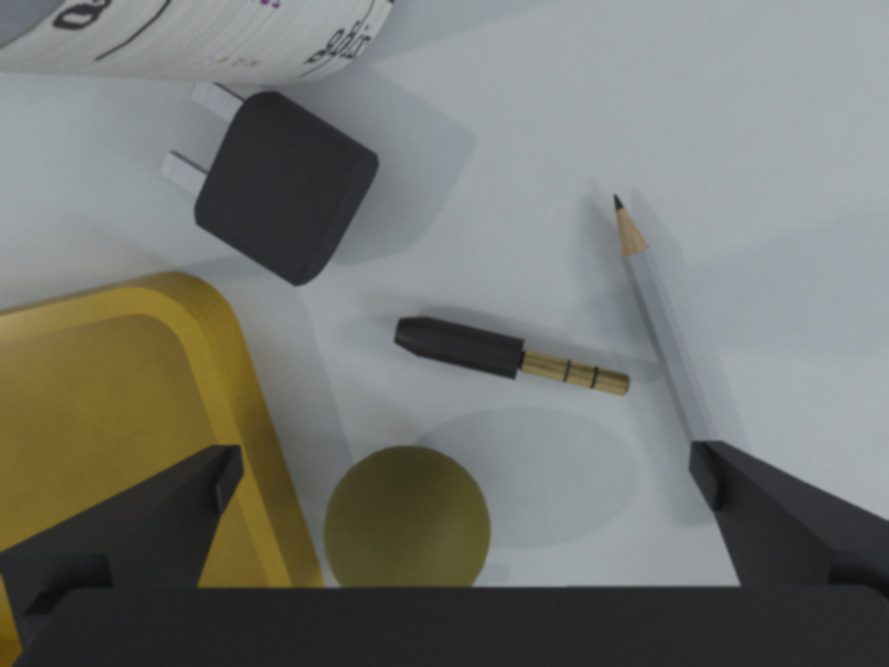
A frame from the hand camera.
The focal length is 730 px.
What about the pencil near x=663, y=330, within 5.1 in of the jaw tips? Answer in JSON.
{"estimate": true}
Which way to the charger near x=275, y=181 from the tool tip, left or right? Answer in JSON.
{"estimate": "left"}
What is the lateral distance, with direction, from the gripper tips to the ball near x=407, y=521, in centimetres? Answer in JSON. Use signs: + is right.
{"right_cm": -1.4}
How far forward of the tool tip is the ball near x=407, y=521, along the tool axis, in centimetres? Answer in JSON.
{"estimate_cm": 1.4}
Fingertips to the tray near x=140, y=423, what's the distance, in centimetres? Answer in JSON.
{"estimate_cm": 12.6}
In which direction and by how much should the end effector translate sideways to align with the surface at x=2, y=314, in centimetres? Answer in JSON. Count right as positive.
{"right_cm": -13.6}
